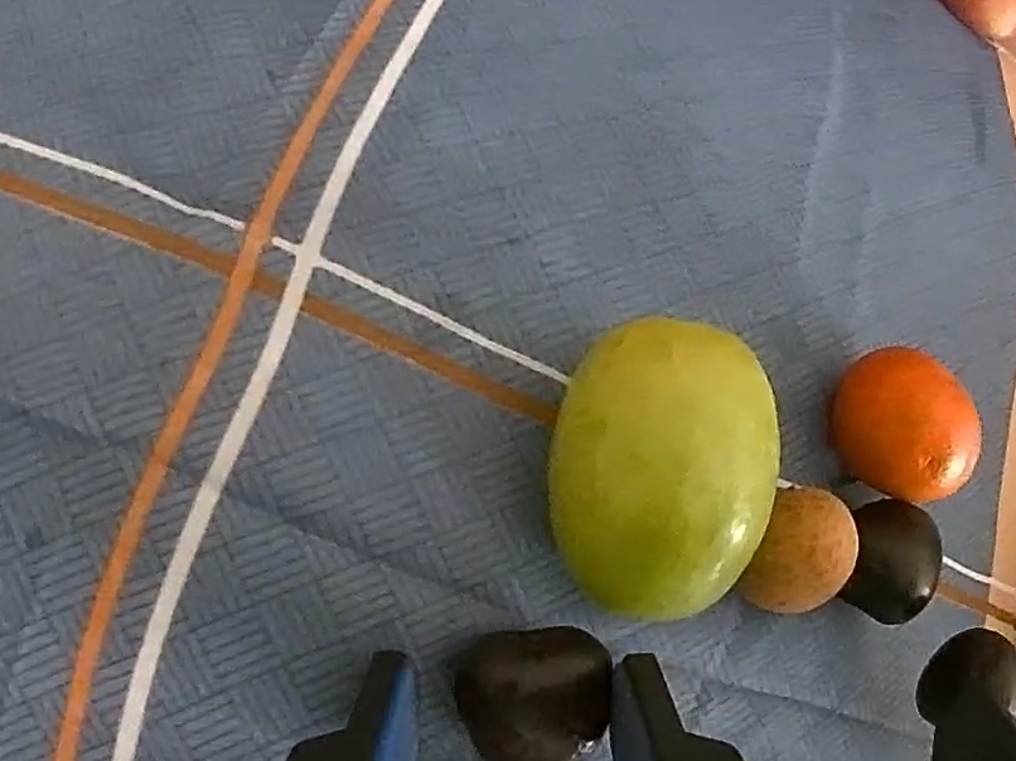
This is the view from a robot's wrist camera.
1. Which direction, left or right, should a viewer glance to move from the orange @ (903, 416) over to the green fruit @ (664, 450) in this picture? Format: JSON
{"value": "left"}
2. Suppose someone pokes the orange @ (903, 416) so it slides right in the picture; does it go away from the centre or toward the centre of the frame? Format: JSON
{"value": "away from the centre"}
3. If a hook dragged the green fruit @ (664, 450) horizontally until it lined up with the picture's centre, would it move left or right? Format: JSON
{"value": "left"}
